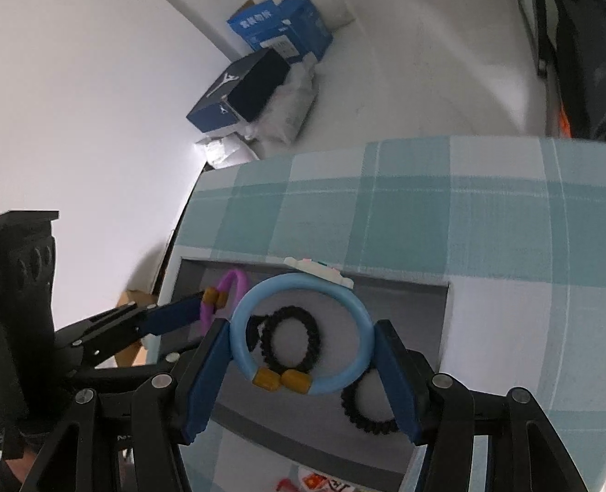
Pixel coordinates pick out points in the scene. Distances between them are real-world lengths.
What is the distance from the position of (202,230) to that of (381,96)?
79.5 cm

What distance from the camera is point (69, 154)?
24.58 inches

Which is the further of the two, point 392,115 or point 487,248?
point 392,115

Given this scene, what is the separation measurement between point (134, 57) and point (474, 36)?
1251 mm

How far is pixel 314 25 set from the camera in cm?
98.1

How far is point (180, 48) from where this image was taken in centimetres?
82.7

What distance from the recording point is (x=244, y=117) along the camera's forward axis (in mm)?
835

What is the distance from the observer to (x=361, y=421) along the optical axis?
14.6 centimetres

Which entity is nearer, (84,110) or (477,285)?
(477,285)

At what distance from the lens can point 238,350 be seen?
10.7cm

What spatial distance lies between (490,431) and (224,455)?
22.1 cm

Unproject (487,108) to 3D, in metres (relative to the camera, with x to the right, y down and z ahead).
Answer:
(0.520, -0.393, 0.609)

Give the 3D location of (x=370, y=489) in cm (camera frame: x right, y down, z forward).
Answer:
(2.8, 10.2, 8.3)

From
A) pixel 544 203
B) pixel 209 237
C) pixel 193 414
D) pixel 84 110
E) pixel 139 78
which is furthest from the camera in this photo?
pixel 139 78

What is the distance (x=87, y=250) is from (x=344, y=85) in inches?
42.07

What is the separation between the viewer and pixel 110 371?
10.1cm

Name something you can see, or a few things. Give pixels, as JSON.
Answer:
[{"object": "light blue bangle", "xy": [358, 368]}]

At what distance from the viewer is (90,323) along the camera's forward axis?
0.154 metres
